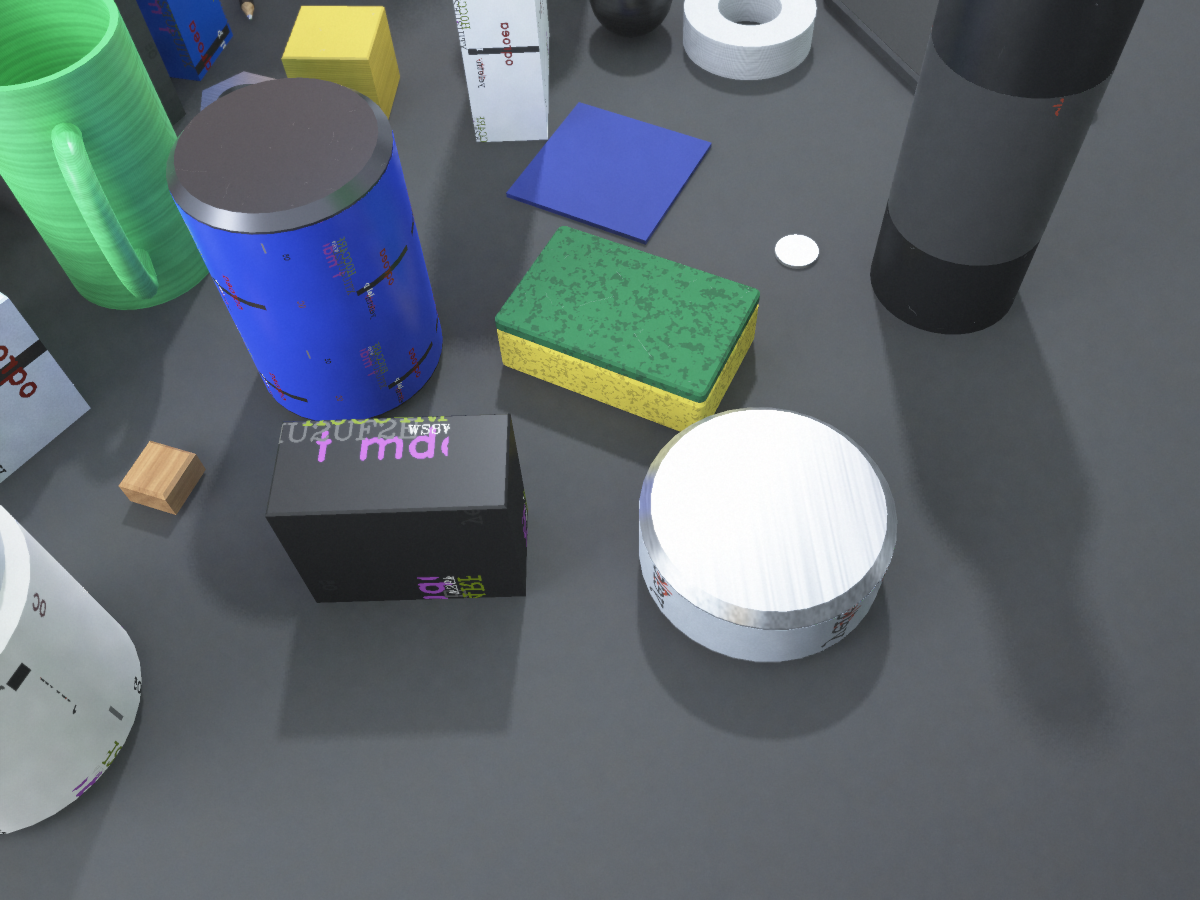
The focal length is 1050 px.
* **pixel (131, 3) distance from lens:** 46.7 centimetres
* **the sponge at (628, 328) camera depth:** 39.6 centimetres
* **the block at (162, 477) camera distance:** 38.4 centimetres
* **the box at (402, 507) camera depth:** 31.7 centimetres
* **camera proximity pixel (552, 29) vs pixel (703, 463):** pixel (703, 463)
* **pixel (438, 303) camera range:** 44.5 centimetres
